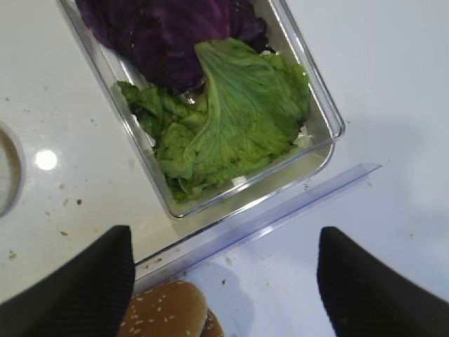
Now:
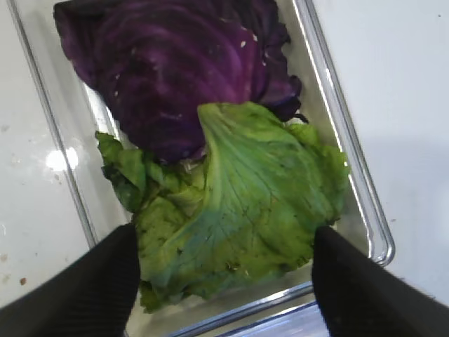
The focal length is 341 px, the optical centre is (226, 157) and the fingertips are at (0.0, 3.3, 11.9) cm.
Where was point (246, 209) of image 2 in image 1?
[239, 120]
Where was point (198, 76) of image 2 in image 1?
[191, 23]
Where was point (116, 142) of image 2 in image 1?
[133, 87]
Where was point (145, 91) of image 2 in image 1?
[154, 39]
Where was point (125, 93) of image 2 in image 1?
[139, 44]
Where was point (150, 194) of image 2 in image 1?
[166, 123]
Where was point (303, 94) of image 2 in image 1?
[268, 32]
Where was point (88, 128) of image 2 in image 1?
[110, 80]
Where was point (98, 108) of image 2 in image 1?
[115, 63]
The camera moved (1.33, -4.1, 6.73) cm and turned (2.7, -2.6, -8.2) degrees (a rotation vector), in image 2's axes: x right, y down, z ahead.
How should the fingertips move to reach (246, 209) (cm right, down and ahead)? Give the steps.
In image 1: (239, 120)
Lens distortion: small
Without the rotation = (239, 120) rotated by (-2.7, 2.6, 8.2) degrees = (258, 139)
Parallax in y = 139 - 209 = -70 px
Pixels from centre = 139 - 157 = -18 px
Depth = (focal length * move down - pixels from centre * move ahead) / parallax = (341 * (-4.1) - (-18) * 6.73) / (-70) = (-1398.1 - (-121.14)) / (-70) = -1276.96 / (-70) = 18.2 cm
Right of the camera = (x - centre x) * depth / focal length = (246 - 226) * 18.2 / 341 = 1.1 cm
Down from the camera = (y - centre y) * depth / focal length = (209 - 157) * 18.2 / 341 = 2.8 cm
From the fingertips = (right, down, depth) - fingertips = (1.1, 2.8, 18.2) - (0.0, 3.3, 11.9) = (1.1, -0.5, 6.3) cm
Would closing now pinch that exact spot? no
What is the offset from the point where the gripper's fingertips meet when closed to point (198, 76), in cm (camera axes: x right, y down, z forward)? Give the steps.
In image 1: (191, 23)
Lens distortion: small
Without the rotation = (191, 23) rotated by (-2.7, 2.6, 8.2) degrees = (225, 39)
Parallax in y = 39 - 76 = -37 px
Pixels from centre = 39 - 157 = -118 px
Depth = (focal length * move down - pixels from centre * move ahead) / parallax = (341 * (-4.1) - (-118) * 6.73) / (-37) = (-1398.1 - (-794.14)) / (-37) = -603.96 / (-37) = 16.3 cm
Right of the camera = (x - centre x) * depth / focal length = (198 - 226) * 16.3 / 341 = -1.3 cm
Down from the camera = (y - centre y) * depth / focal length = (76 - 157) * 16.3 / 341 = -3.9 cm
From the fingertips = (right, down, depth) - fingertips = (-1.3, -3.9, 16.3) - (0.0, 3.3, 11.9) = (-1.3, -7.2, 4.4) cm
Would closing now pinch that exact spot? no
